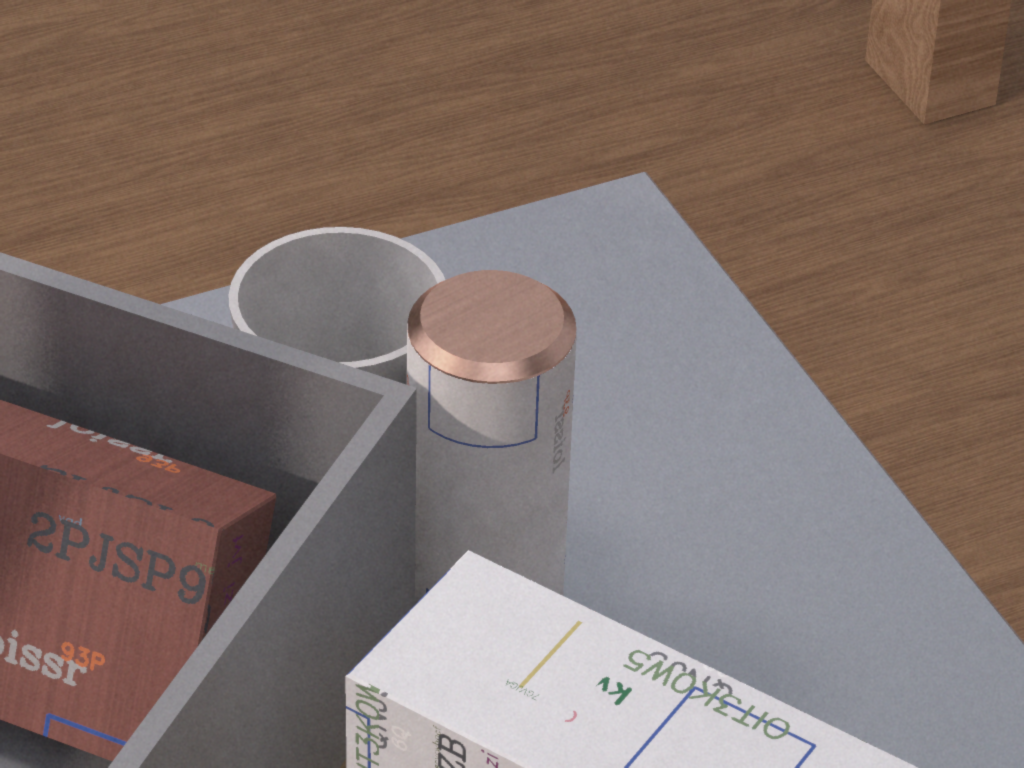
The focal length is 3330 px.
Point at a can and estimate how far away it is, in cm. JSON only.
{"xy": [492, 425], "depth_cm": 103.5}
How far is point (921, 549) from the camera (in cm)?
115.9
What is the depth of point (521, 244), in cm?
128.0
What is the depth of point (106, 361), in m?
1.078
